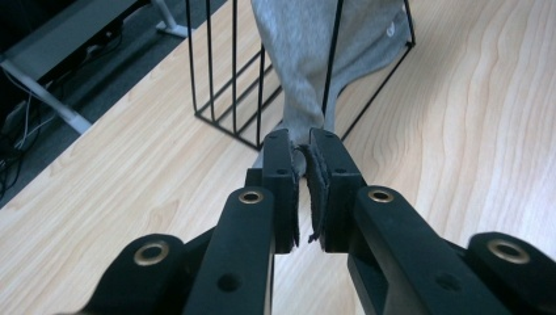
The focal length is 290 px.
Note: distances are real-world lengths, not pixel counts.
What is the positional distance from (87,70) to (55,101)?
0.45 m

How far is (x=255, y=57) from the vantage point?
0.35 m

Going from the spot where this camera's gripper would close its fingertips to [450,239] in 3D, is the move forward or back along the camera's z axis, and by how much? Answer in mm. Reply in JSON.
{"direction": "forward", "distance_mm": 85}

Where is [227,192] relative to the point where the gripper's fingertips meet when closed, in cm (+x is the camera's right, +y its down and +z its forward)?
(-5.5, 2.9, 14.6)

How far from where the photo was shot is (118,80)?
60.19 inches

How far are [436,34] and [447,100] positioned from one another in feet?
0.32

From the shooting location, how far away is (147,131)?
1.065 feet

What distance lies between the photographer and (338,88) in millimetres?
289

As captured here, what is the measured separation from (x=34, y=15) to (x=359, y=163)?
1887mm

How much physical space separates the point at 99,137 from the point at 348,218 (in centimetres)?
34.9

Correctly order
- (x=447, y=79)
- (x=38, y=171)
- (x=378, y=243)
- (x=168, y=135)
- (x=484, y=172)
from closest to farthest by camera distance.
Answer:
(x=378, y=243) < (x=484, y=172) < (x=447, y=79) < (x=168, y=135) < (x=38, y=171)

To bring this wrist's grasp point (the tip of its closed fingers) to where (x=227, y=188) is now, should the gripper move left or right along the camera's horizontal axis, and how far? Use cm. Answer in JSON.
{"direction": "left", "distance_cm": 5.6}

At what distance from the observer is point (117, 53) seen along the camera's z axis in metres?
1.69

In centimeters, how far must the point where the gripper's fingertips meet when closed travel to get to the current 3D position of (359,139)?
16.0

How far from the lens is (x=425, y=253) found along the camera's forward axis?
0.06 m

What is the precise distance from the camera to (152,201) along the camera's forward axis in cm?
27.1

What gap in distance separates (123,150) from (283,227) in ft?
0.96

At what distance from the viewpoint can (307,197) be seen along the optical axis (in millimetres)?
238

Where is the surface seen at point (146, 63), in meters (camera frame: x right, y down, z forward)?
(-0.726, -0.518, 1.561)

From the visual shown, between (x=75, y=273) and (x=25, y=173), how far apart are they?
1.43m

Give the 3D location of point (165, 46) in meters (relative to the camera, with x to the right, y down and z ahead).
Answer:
(-0.638, -0.632, 1.611)

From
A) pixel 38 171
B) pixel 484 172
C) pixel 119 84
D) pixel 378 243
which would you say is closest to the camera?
pixel 378 243

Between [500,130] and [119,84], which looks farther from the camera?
[119,84]

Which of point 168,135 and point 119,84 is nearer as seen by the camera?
point 168,135

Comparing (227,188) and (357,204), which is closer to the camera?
(357,204)

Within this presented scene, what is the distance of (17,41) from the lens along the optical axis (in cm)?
127.2

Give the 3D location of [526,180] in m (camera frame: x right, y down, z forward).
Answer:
(0.182, 0.017, 0.206)
